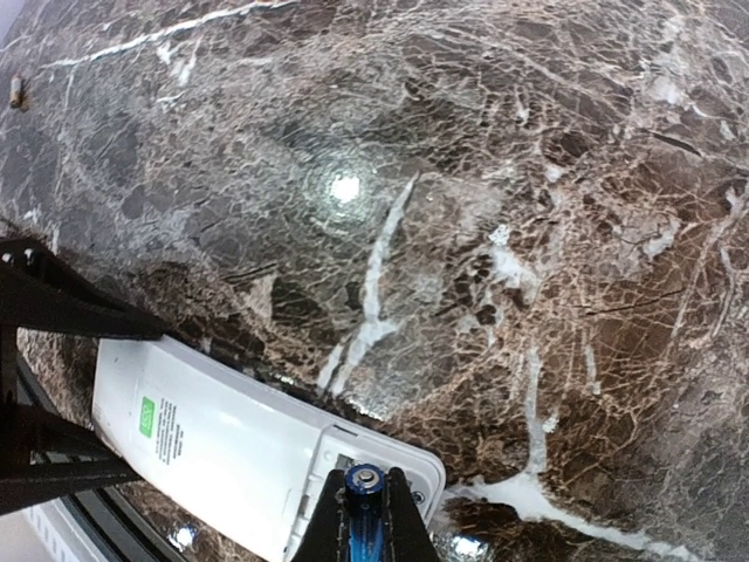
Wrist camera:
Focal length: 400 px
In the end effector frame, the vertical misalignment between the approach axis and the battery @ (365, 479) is 0.9 cm up.
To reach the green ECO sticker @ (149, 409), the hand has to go left.
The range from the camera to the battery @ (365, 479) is 8.6 cm.
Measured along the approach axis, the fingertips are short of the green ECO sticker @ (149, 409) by 2.9 cm.
